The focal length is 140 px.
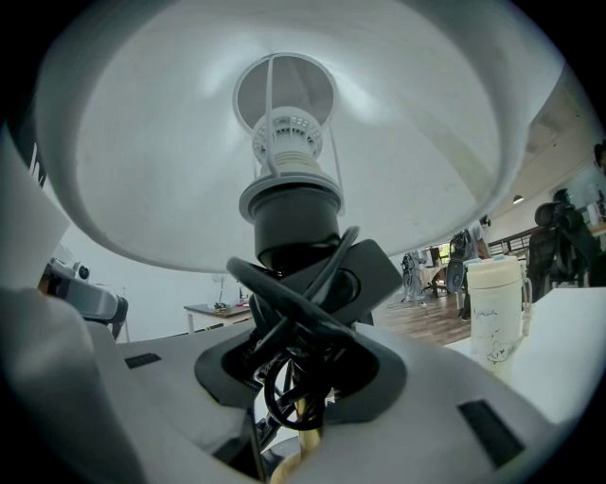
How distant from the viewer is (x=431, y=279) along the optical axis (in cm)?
263.8

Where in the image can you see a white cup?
[495,311]

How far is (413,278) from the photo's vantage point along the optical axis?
9.839ft

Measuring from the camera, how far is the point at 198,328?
2112mm
